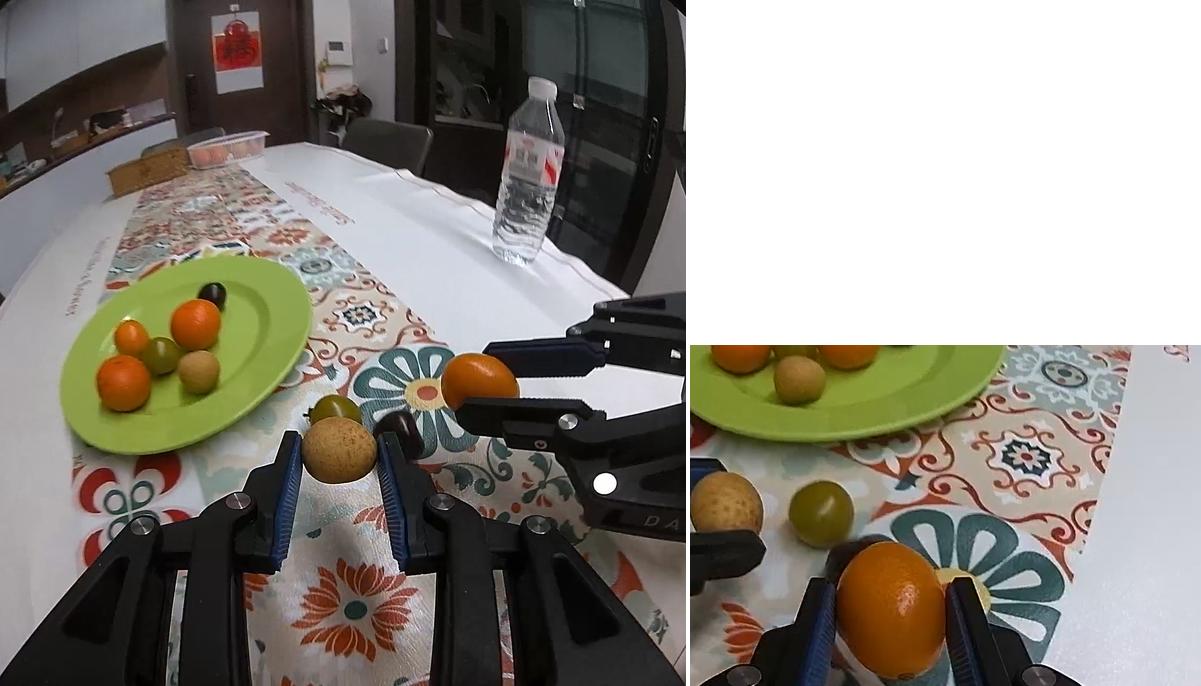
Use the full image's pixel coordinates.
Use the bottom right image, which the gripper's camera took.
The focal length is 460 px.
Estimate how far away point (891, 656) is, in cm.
11.0
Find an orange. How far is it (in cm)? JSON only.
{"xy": [893, 608], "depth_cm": 11.0}
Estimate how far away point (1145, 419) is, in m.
0.25
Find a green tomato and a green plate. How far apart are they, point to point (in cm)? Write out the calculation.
Green tomato: at (821, 513), depth ≈ 18.0 cm
Green plate: at (958, 360), depth ≈ 26.7 cm
Gap across the image ≈ 10.6 cm
Depth gap = 26.7 - 18.0 = 8.7 cm
Distance = √(gap across the image² + depth gap²) = √(10.6² + 8.7²) = 13.7 cm
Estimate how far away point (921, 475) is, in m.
0.22
